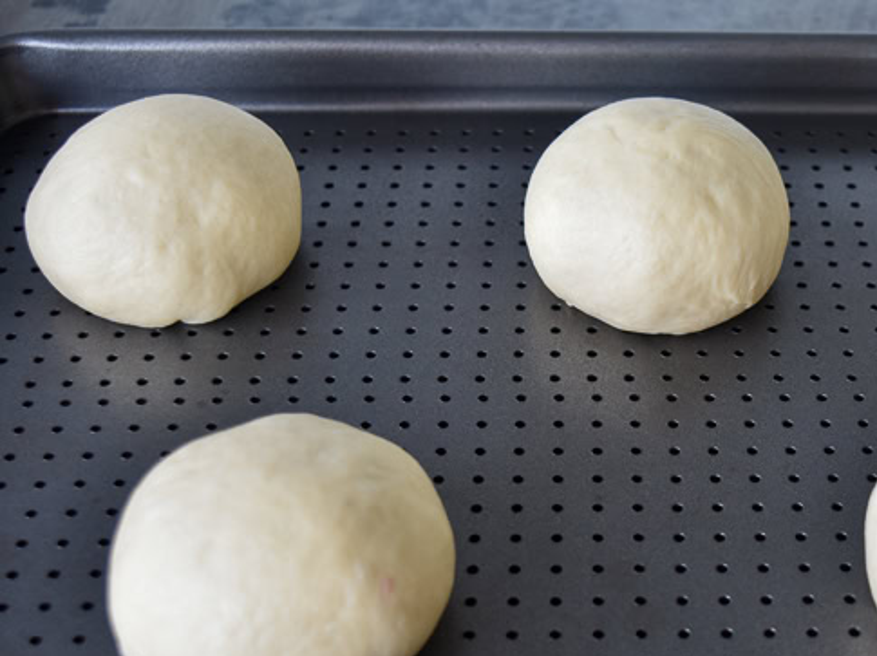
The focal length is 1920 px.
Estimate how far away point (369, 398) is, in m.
0.569
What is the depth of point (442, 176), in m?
0.634
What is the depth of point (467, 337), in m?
0.588
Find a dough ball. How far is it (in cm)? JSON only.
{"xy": [279, 566], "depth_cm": 48.4}
